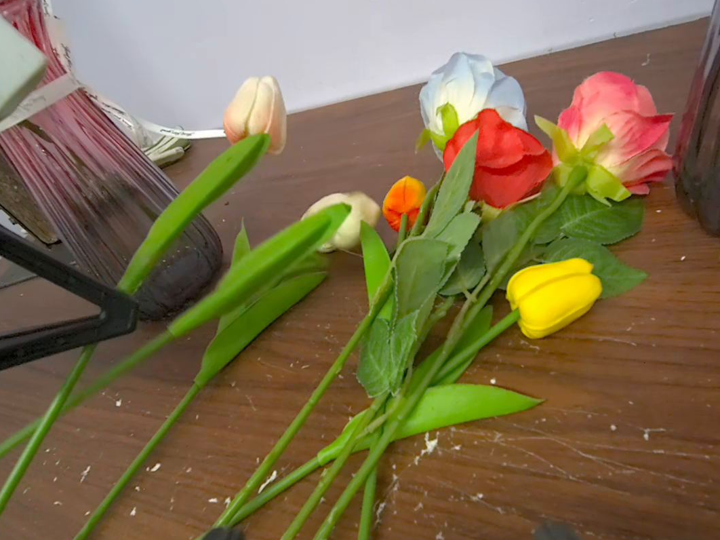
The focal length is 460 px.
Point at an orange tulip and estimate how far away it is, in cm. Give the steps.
Location: (404, 199)
Edges: (393, 229), (412, 177)
Size in pixels = sqrt((412 - 393)^2 + (229 - 177)^2) = 55 px
Physical size ≈ 3.8 cm
Depth = focal length * physical size / size in pixels = 460 * 3.8 / 55 = 31.8 cm
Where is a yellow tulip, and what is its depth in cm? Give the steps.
Location: (553, 293)
Edges: (518, 310), (595, 276)
Size in pixels = sqrt((595 - 518)^2 + (310 - 276)^2) = 84 px
Physical size ≈ 4.1 cm
Depth = focal length * physical size / size in pixels = 460 * 4.1 / 84 = 22.5 cm
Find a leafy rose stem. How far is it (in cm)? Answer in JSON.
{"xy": [409, 400], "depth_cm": 23.0}
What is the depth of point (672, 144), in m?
0.317
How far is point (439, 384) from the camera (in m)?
0.234
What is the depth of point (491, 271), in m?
0.257
